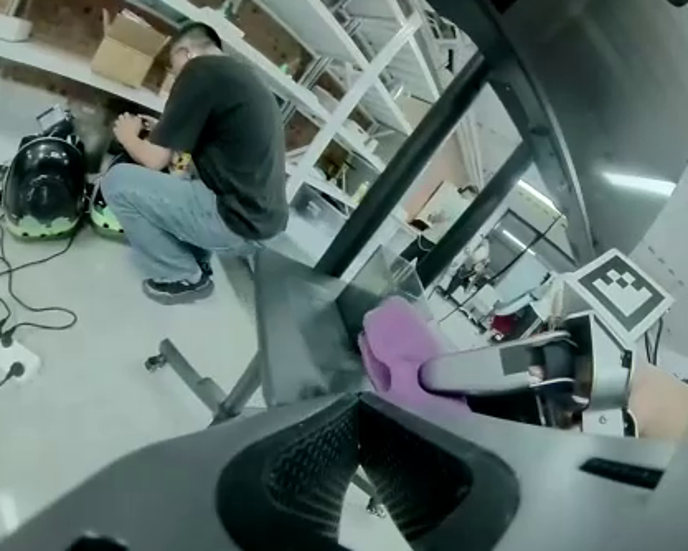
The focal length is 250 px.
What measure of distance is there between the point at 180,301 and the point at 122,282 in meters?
0.241

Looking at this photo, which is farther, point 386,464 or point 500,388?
point 500,388

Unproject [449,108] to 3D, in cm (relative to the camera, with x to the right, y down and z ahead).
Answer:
(15.6, -25.0, 31.1)

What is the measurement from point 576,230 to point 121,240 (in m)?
1.577

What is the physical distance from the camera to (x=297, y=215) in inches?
90.31

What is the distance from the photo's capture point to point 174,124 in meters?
0.579

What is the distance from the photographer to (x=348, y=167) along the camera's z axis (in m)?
2.597

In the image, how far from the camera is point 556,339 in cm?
13.3

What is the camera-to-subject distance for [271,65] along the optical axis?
1013 mm

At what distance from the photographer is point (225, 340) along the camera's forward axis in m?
0.921

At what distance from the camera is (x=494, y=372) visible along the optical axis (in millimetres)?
145

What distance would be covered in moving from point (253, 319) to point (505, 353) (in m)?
1.131

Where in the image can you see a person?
(208, 162)

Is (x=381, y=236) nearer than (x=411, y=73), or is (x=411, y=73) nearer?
(x=411, y=73)

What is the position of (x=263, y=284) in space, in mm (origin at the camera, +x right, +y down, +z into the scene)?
(-91, 10, 273)

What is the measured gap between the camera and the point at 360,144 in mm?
1844

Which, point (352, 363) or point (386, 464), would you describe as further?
point (352, 363)

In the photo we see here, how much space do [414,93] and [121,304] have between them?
2.820m
